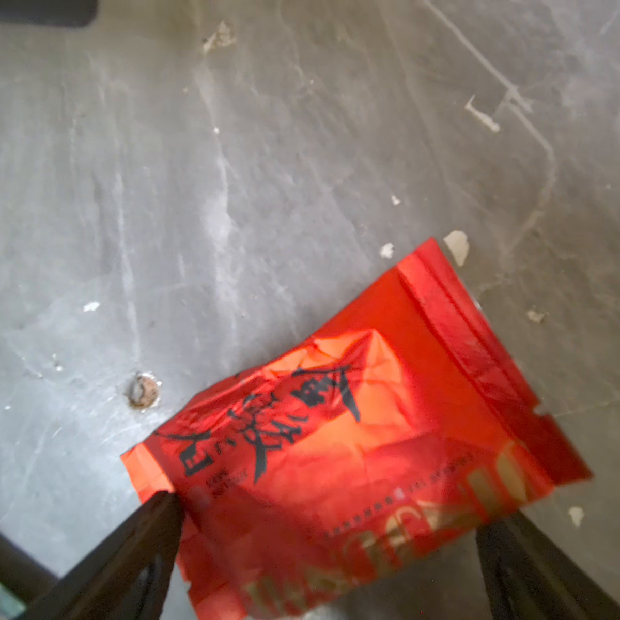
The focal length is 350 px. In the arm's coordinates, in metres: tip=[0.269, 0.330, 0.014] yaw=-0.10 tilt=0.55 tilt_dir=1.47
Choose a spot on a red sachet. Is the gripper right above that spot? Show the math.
Red sachet: at (352, 419)
Going straight down, the gripper lands at: (325, 510)
Offset right in the image ≈ 0.005 m
Offset up in the image ≈ 0.026 m
Image right, in the arm's axes = (cos(yaw), sin(yaw)) = (cos(-0.10), sin(-0.10)) = (0.995, -0.100)
Image up, in the arm's axes = (-sin(yaw), cos(yaw)) = (0.100, 0.995)
Move = offset right * image right + offset up * image up = 0.005 * (0.995, -0.100) + 0.026 * (0.100, 0.995) = (0.008, 0.025) m
Goal = tip + move = (0.269, 0.330) + (0.008, 0.025) = (0.277, 0.355) m
Distance to move = sqrt(0.008^2 + 0.025^2) = 0.026 m
Lined up (within 0.02 m)? 0.026 >= 0.02, so no
